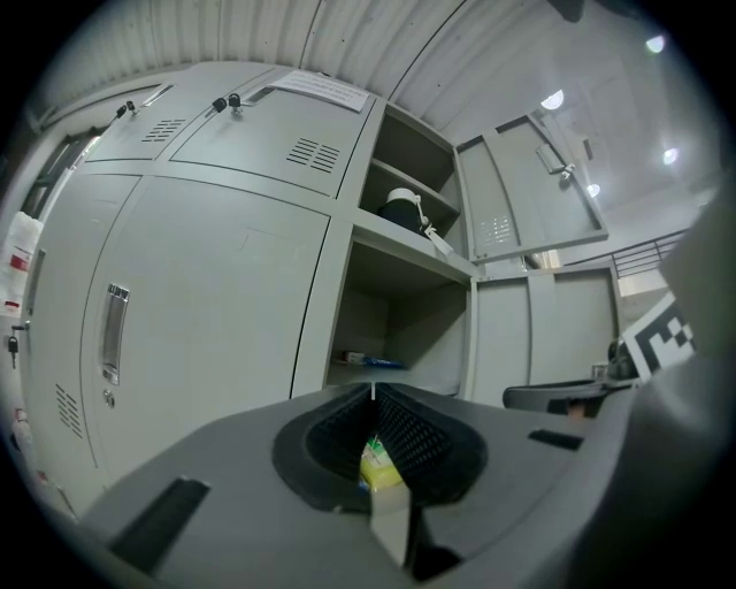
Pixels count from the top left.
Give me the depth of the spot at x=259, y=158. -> It's 172 millimetres away.
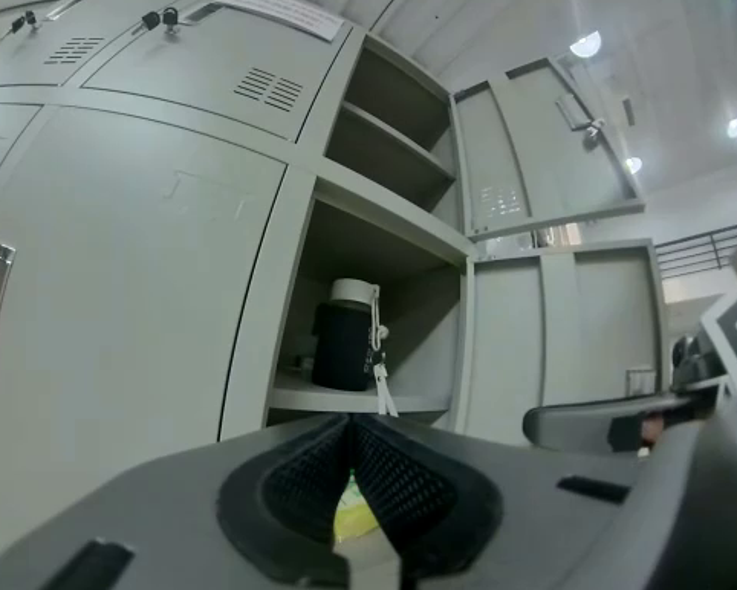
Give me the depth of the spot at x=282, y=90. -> It's 202 millimetres away.
